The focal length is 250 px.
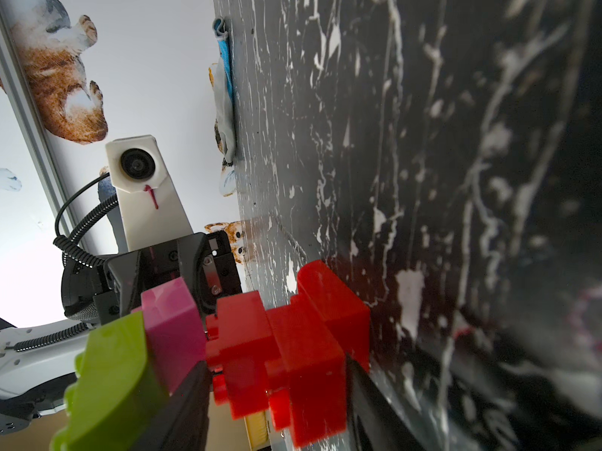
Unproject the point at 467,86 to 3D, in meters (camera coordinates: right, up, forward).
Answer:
(0.032, 0.025, 0.053)

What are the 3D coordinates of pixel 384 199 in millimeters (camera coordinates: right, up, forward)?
(26, 8, 81)

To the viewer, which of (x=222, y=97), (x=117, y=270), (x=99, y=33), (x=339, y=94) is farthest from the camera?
(x=99, y=33)

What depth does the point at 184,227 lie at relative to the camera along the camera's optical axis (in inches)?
7.22

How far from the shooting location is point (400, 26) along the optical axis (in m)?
0.066

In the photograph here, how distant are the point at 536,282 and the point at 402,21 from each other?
6.1 centimetres

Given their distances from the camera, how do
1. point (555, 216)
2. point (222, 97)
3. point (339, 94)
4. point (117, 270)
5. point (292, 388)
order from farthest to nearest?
point (222, 97), point (117, 270), point (339, 94), point (292, 388), point (555, 216)

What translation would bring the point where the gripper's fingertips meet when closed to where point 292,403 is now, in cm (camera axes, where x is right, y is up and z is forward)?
(0.5, 0.2, -1.8)

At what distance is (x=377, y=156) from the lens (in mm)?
81

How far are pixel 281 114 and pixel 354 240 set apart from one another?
0.107 meters

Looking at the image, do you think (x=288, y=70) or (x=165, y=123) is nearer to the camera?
(x=288, y=70)

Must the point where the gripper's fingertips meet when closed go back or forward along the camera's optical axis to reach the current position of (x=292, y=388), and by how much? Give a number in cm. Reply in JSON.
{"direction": "back", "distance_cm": 1.9}

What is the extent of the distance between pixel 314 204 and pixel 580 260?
0.104 m

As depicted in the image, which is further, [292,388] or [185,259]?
[185,259]

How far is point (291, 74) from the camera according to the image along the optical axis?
0.473 feet

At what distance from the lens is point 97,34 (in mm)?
494

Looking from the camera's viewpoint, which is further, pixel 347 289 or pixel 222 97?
pixel 222 97

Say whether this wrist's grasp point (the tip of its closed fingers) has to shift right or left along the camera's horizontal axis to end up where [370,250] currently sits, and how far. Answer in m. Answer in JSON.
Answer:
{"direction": "right", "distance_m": 0.032}

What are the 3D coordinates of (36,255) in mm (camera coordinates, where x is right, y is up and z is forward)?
(-641, -67, 557)

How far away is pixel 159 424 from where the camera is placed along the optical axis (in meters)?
0.059

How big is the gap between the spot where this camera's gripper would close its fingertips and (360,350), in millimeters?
32

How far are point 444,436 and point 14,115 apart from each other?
802mm

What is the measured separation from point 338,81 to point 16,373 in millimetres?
360

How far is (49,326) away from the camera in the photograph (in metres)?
0.239

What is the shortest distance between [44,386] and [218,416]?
860mm

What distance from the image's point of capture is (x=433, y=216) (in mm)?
65

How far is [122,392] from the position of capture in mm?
69
